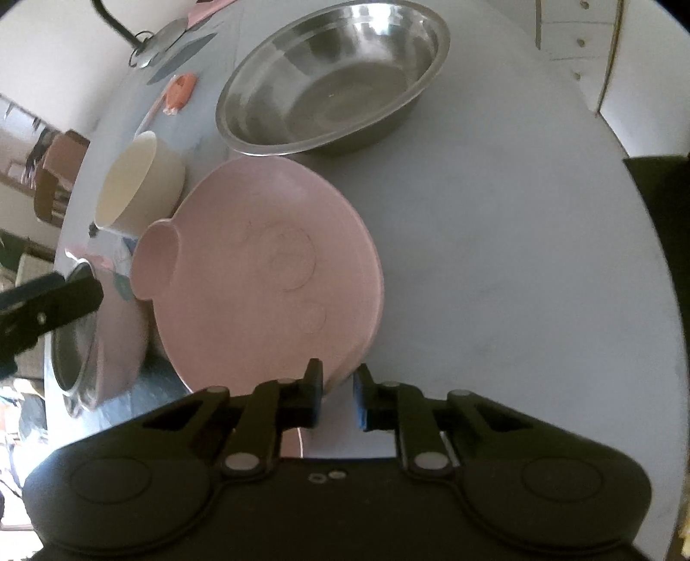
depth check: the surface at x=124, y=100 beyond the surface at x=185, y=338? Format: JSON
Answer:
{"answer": true}
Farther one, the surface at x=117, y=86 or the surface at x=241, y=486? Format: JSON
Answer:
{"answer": "surface at x=117, y=86"}
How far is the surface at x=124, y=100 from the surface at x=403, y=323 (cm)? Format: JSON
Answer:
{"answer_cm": 77.8}
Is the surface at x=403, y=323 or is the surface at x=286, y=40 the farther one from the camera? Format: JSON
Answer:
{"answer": "surface at x=286, y=40"}
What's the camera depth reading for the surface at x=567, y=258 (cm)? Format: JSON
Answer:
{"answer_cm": 15.2}
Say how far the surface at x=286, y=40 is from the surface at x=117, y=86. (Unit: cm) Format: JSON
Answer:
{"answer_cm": 101.3}
